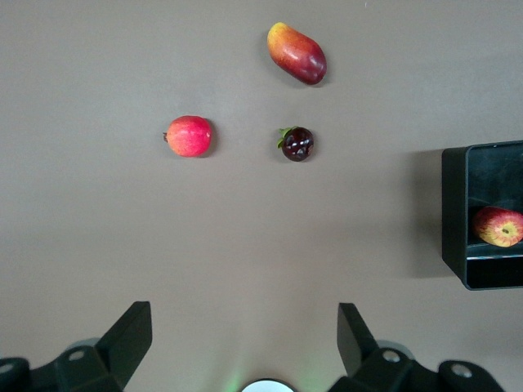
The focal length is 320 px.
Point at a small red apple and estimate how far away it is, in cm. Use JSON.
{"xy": [188, 135], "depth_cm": 54.8}
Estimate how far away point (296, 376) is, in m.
0.688
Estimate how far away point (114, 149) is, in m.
0.632
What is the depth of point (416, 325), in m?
0.645
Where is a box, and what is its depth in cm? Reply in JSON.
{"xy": [482, 175], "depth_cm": 58.5}
